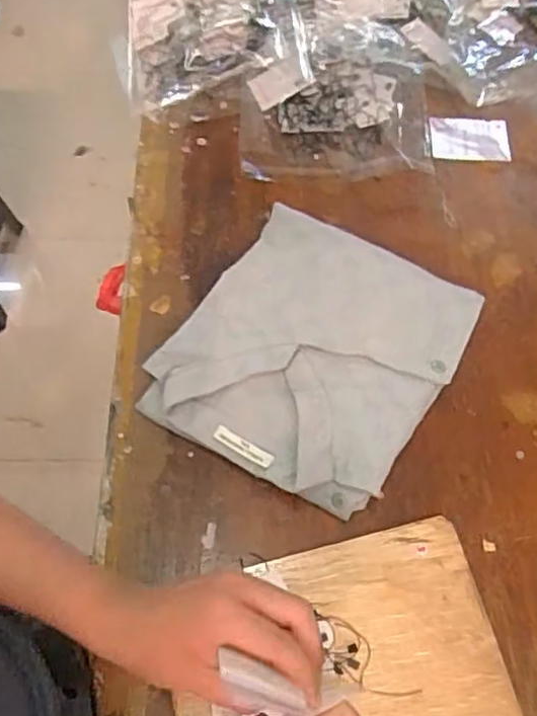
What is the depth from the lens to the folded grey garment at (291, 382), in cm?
67.0
